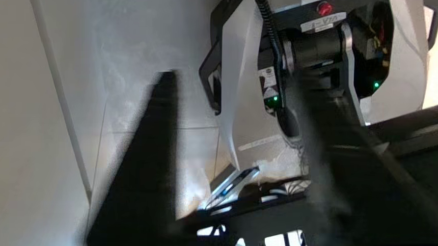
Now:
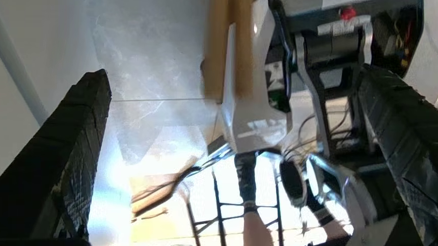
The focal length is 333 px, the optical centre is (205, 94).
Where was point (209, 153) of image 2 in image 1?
[211, 190]
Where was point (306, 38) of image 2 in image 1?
[293, 43]
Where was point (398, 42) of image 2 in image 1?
[375, 43]
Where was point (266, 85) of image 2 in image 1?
[261, 92]
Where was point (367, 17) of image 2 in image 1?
[343, 15]
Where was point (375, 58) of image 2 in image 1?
[358, 61]
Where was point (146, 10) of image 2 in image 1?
[148, 36]
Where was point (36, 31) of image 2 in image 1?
[55, 14]
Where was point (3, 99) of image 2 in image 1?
[27, 44]
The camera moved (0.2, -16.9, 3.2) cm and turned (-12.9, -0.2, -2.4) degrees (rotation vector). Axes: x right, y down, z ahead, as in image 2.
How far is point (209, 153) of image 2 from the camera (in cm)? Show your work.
Same point in image 1: (211, 190)
Lens distortion: small
Corrected for the turn = (211, 190) rotated by (12.9, 0.2, 2.4) degrees = (210, 113)
Shift in y = 113 - 153 = -40 px
Pixels from centre = 113 - 94 = 19 px
Depth = (focal length * move down - pixels from centre * move ahead) / shift = (333 * (-16.9) - 19 * 3.2) / (-40) = (-5627.7 - 60.8) / (-40) = -5688.5 / (-40) = 142.2 cm
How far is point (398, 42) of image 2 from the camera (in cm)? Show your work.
Same point in image 1: (375, 43)
Lens distortion: small
Corrected for the turn = (375, 43) rotated by (12.9, 0.2, 2.4) degrees = (391, -30)
Shift in y = -30 - 42 = -72 px
Pixels from centre = -30 - 94 = -124 px
Depth = (focal length * move down - pixels from centre * move ahead) / shift = (333 * (-16.9) - (-124) * 3.2) / (-72) = (-5627.7 - (-396.8)) / (-72) = -5230.9 / (-72) = 72.7 cm
